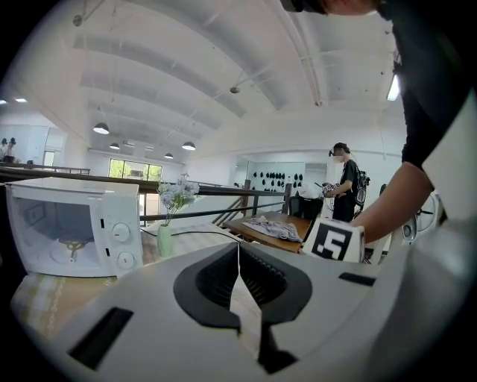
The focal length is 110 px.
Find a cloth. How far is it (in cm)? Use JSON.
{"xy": [285, 231], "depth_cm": 78.5}
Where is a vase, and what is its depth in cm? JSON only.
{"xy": [165, 240], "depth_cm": 35.6}
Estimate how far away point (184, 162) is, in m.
5.93
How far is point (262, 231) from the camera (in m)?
0.81
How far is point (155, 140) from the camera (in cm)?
462.8
